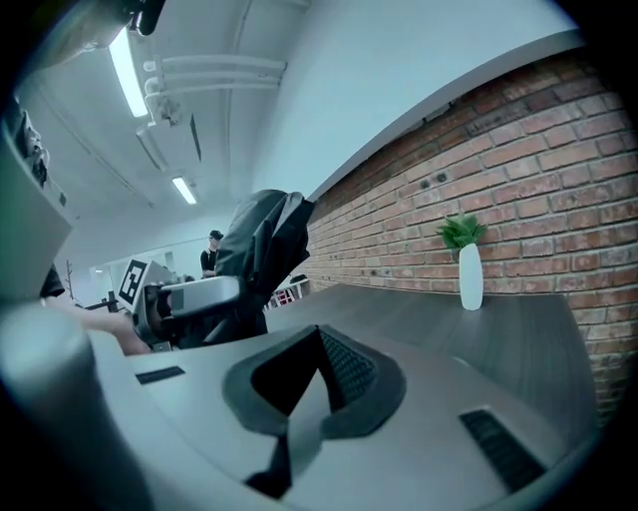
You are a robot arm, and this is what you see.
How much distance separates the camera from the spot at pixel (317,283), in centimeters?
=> 151.1
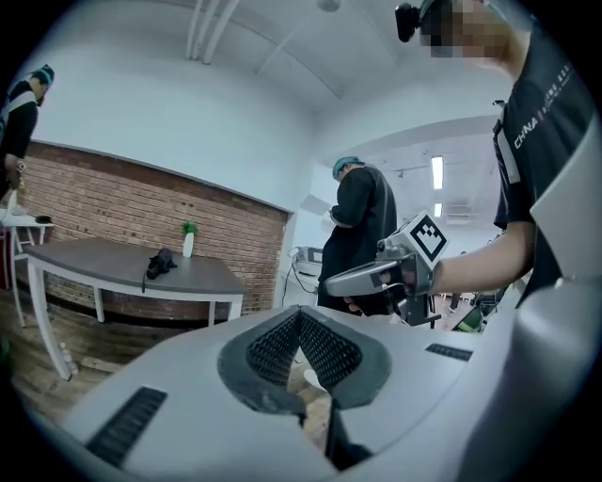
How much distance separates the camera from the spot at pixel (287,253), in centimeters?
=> 157.9
